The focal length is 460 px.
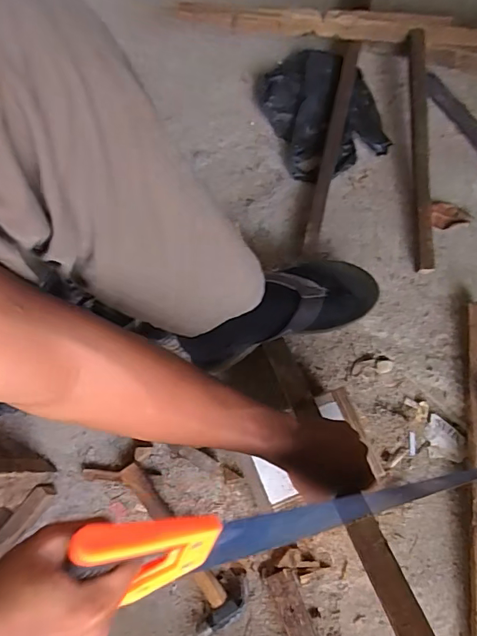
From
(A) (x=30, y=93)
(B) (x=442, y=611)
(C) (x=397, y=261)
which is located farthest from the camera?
(C) (x=397, y=261)

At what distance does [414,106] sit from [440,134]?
7.5cm

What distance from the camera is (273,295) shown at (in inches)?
22.90

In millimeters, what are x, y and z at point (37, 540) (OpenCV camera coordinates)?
(-133, 150, 298)

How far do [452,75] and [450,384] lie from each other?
0.51m

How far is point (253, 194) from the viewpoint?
74.9 centimetres

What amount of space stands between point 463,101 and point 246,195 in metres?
0.40

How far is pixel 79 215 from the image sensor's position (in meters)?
0.27

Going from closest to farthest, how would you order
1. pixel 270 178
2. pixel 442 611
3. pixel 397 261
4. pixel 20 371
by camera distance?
pixel 20 371 → pixel 442 611 → pixel 397 261 → pixel 270 178

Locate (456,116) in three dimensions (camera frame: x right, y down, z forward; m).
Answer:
(0.351, -0.313, 0.758)

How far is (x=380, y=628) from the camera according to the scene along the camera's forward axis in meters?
0.54

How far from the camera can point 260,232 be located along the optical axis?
2.386 ft

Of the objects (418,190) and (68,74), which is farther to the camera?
(418,190)

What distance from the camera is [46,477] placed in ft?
2.02

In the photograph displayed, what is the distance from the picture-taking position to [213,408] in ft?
1.18

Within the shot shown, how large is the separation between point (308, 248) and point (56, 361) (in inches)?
18.53

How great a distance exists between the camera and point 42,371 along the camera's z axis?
0.853ft

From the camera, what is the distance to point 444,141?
29.56 inches

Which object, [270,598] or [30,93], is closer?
[30,93]

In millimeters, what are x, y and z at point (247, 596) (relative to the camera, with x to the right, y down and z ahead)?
(12, 373, 563)

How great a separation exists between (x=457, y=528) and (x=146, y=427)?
49.1cm

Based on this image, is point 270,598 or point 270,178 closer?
point 270,598

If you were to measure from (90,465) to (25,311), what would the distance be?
1.503 ft
